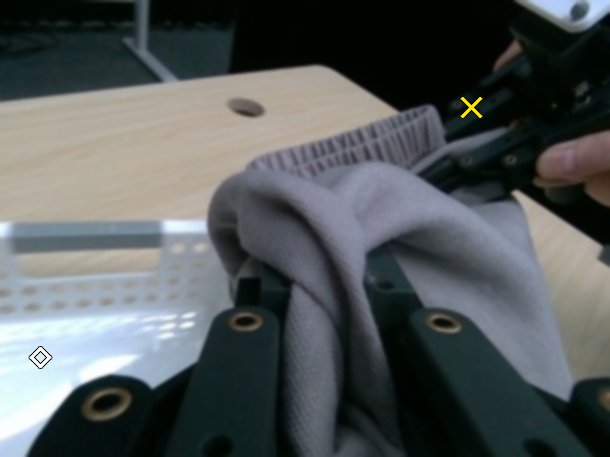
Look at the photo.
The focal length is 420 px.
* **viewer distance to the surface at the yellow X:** 260 mm
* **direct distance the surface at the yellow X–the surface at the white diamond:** 305 mm
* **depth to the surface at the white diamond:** 241 mm
